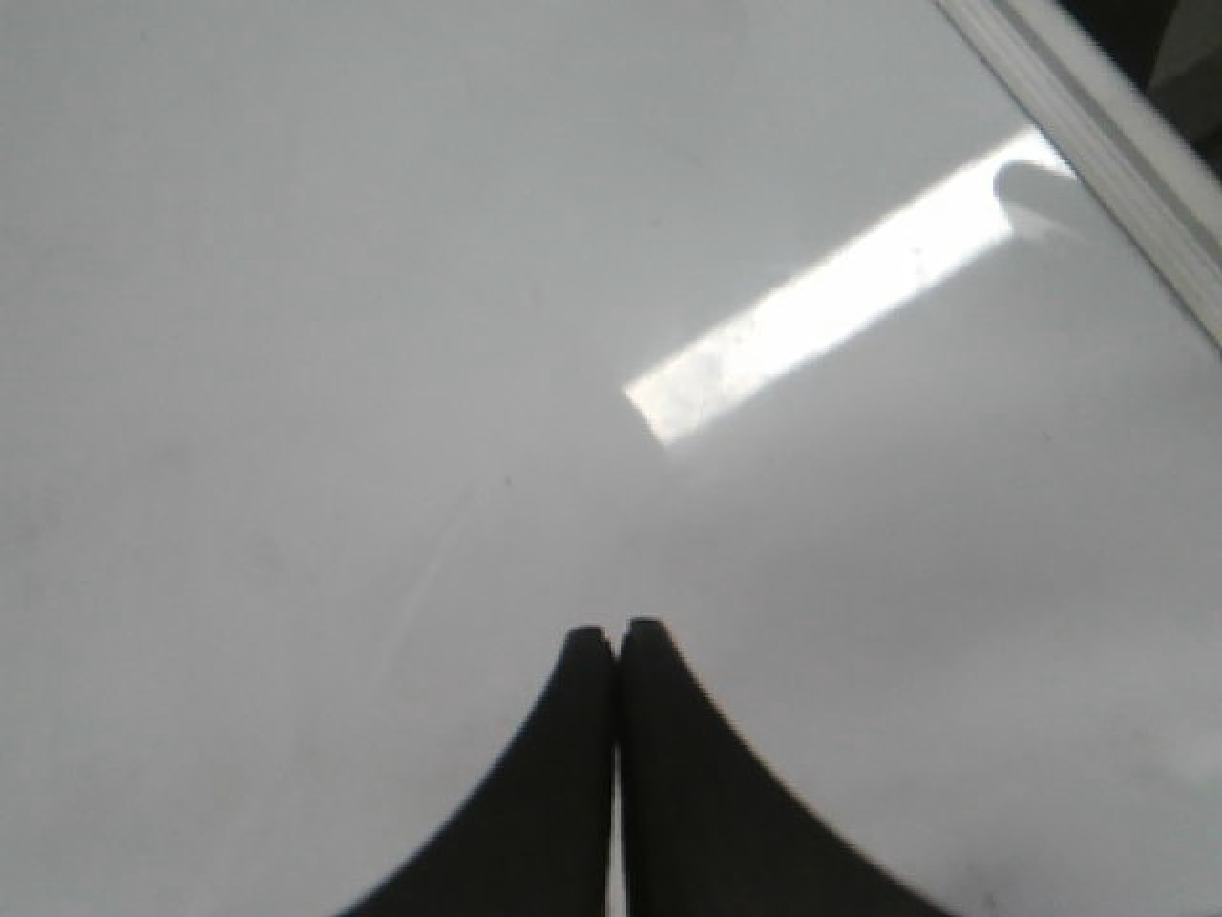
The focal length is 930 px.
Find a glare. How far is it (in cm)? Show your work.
Position in the image: (839, 306)
Opposite edges: (646, 423), (1057, 155)
Apparent span = √((1057 − 646)² + (423 − 155)²) = 491 px
Actual span ≈ 12.4 cm
Depth = focal length × actual span / apparent span = 930 × 12.4 / 491 = 23.5 cm
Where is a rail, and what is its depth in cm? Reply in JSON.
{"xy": [1119, 134], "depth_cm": 22.9}
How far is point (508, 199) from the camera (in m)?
0.296
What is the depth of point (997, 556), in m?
0.220
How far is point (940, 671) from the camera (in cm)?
22.0
